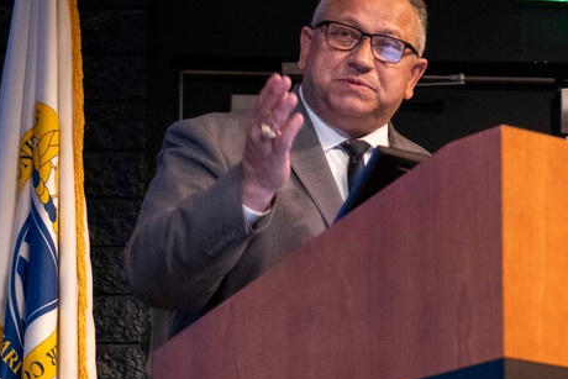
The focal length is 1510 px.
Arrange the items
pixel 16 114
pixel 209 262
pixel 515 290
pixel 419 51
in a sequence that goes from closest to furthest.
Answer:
1. pixel 515 290
2. pixel 209 262
3. pixel 419 51
4. pixel 16 114

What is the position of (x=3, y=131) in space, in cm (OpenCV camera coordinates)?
(-66, -14, 360)

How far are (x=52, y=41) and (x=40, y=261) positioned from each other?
0.55m

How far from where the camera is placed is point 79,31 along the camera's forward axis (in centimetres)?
385

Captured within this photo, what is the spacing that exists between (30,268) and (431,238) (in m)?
2.15

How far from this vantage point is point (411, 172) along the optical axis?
1.52 meters

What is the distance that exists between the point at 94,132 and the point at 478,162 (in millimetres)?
2727

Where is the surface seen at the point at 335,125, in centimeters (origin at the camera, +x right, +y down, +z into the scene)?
(9, -11, 259)

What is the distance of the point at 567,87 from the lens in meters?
4.31

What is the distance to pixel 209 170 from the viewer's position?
2.42m

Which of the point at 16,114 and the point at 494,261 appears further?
the point at 16,114

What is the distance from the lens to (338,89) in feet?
8.42

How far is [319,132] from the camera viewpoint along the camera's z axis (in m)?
2.59

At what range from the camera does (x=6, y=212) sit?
11.6ft

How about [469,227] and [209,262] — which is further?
[209,262]

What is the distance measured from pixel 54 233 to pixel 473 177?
2.25m

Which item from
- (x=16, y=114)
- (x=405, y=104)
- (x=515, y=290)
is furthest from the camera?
(x=405, y=104)

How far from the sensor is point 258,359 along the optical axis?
179 cm

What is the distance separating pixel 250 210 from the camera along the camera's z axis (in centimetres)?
192

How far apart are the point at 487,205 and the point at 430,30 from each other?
2.93 metres

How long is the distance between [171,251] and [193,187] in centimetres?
35

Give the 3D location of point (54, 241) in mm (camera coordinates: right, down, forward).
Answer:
(-528, 120, 3524)

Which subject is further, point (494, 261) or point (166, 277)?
point (166, 277)
